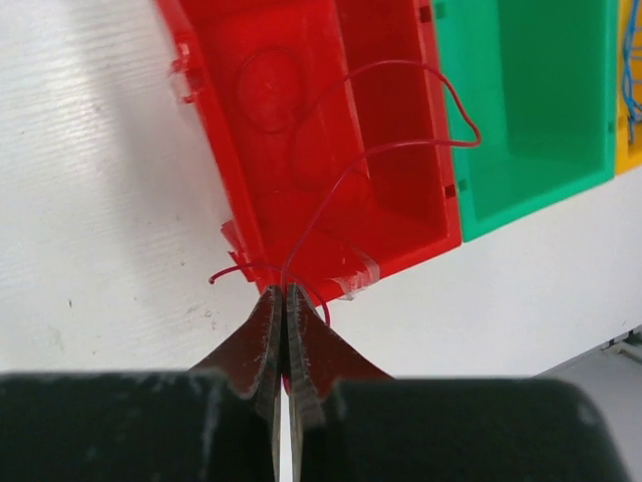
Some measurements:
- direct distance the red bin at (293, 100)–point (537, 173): 173 millimetres
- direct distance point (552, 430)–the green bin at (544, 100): 328 millimetres
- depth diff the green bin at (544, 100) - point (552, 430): 278 millimetres
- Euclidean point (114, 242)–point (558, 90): 302 millimetres
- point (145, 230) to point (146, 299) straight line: 46 millimetres
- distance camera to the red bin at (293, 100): 272 millimetres
